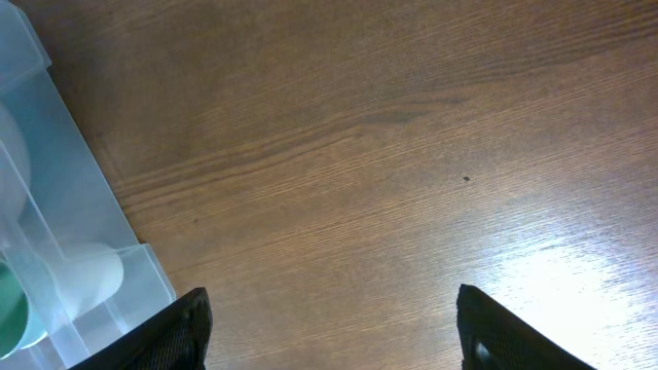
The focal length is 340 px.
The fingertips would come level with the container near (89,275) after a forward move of 16.4 cm.
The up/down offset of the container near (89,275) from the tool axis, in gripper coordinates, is 12.9 cm down.
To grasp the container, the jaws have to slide left.
